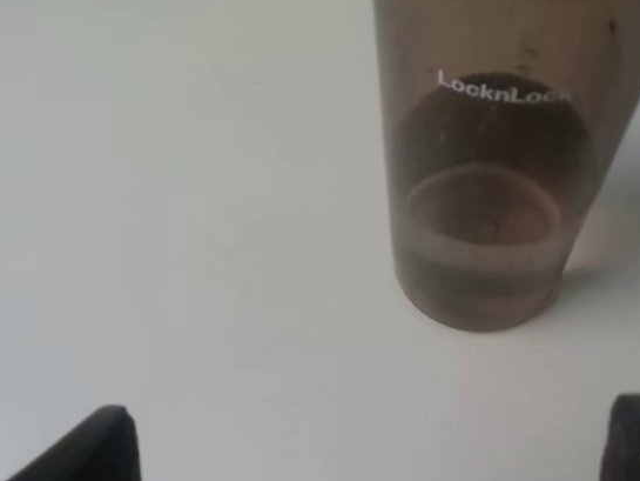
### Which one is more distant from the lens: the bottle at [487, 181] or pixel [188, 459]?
pixel [188, 459]

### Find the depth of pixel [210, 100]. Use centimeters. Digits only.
32.5

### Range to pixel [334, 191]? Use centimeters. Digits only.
29.2

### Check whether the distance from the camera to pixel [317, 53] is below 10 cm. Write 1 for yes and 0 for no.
0

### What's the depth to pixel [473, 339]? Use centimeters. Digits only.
25.1

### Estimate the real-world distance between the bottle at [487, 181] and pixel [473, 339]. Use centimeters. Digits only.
9.2

